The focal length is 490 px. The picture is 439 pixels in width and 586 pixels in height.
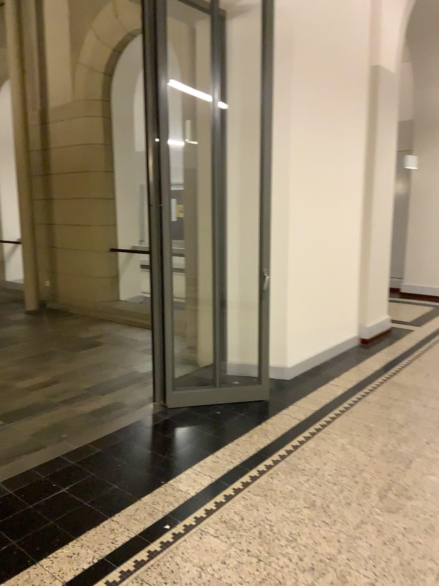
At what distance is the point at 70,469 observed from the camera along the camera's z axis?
9.41ft

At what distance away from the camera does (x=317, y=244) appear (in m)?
4.65

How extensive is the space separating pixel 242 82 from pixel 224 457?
2978 millimetres

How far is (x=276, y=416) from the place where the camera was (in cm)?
359

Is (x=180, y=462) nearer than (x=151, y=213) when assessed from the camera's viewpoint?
Yes

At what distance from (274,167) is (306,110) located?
658mm

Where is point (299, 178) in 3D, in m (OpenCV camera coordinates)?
(0.71, -0.95, 4.28)

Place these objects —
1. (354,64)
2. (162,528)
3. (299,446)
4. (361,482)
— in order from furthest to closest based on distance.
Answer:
(354,64), (299,446), (361,482), (162,528)

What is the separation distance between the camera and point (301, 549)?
2207mm

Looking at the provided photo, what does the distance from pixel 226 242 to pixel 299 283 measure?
0.79 metres

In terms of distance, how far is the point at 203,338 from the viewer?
13.9ft

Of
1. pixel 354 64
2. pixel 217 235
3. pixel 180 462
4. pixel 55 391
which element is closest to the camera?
pixel 180 462

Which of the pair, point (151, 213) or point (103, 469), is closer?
point (103, 469)

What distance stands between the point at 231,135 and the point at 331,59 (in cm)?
127

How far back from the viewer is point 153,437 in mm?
3271

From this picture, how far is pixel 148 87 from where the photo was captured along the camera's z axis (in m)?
3.39

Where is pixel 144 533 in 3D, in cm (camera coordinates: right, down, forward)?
(-36, 118, 232)

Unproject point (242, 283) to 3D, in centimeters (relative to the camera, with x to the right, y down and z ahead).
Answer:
(21, -2, 433)

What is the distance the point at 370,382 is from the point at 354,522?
2.03 meters

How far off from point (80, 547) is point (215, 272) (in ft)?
6.88

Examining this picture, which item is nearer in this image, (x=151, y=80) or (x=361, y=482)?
(x=361, y=482)

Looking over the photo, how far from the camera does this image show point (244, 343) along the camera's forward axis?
4465 millimetres

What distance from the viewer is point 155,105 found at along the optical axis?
339 cm
